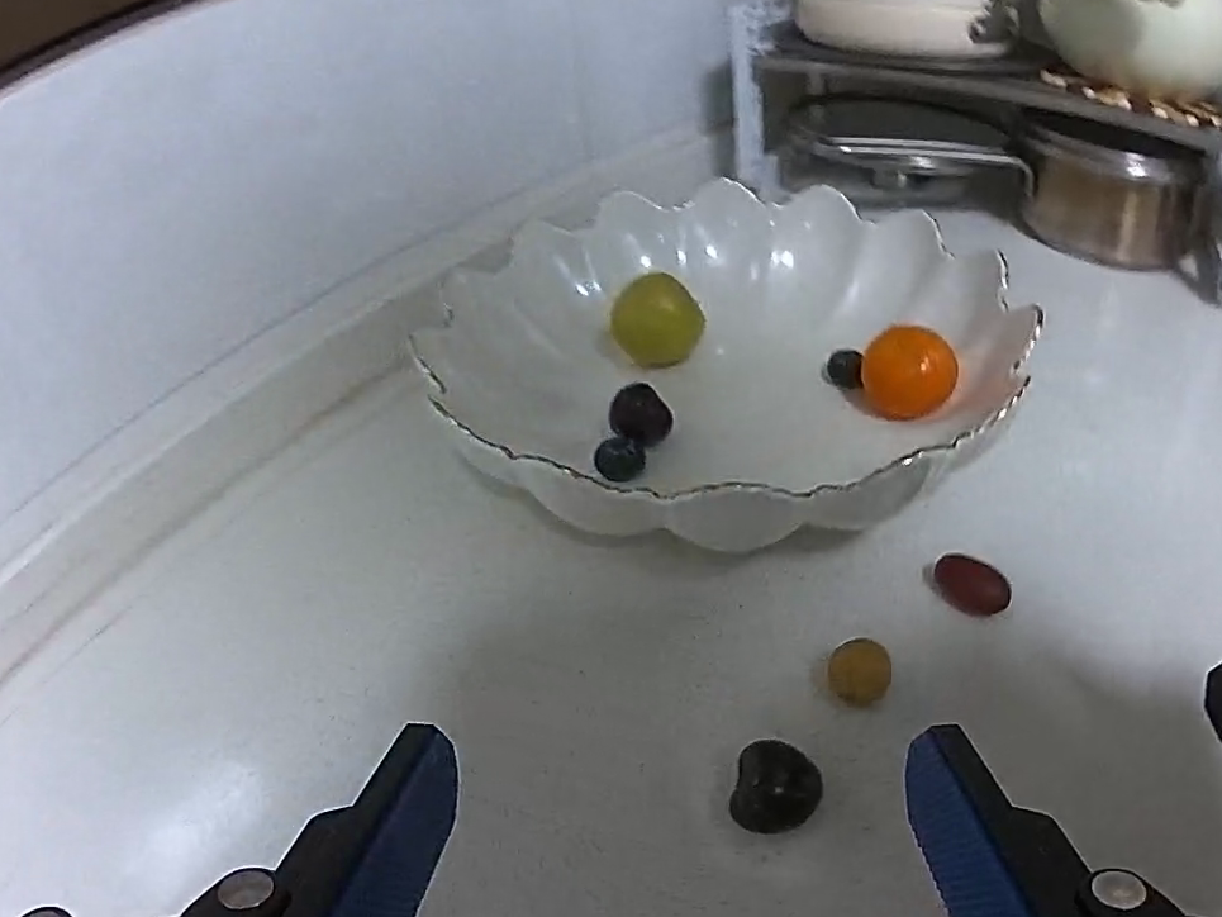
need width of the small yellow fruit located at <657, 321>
1.7 inches
